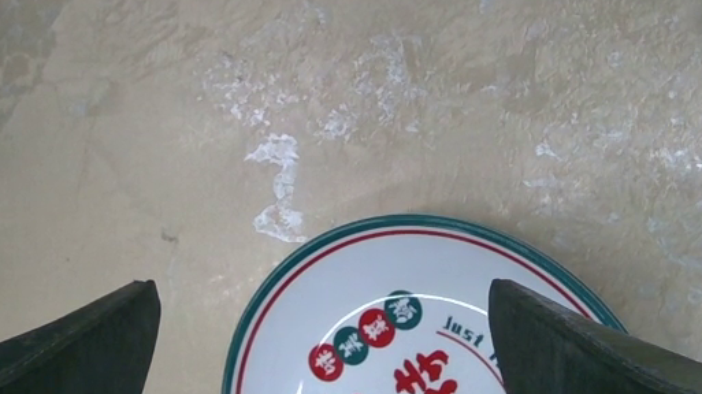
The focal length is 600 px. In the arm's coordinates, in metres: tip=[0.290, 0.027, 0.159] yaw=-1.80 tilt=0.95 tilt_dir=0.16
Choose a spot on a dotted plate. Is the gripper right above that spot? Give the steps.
Dotted plate: at (422, 389)
Going straight down, the gripper lands at: (454, 255)
Offset right in the image ≈ -0.021 m
Offset up in the image ≈ -0.061 m
Image right, in the arm's axes = (cos(yaw), sin(yaw)) = (cos(-1.80), sin(-1.80)) = (-0.227, -0.974)
Image up, in the arm's axes = (-sin(yaw), cos(yaw)) = (0.974, -0.227)
Move = offset right * image right + offset up * image up = -0.021 * (-0.227, -0.974) + (-0.061) * (0.974, -0.227) = (-0.055, 0.034) m
Goal = tip + move = (0.290, 0.027) + (-0.055, 0.034) = (0.235, 0.061) m
Length of the move = sqrt((-0.055)^2 + 0.034^2) = 0.065 m
Lined up (within 0.02 m)? 0.065 >= 0.02, so no
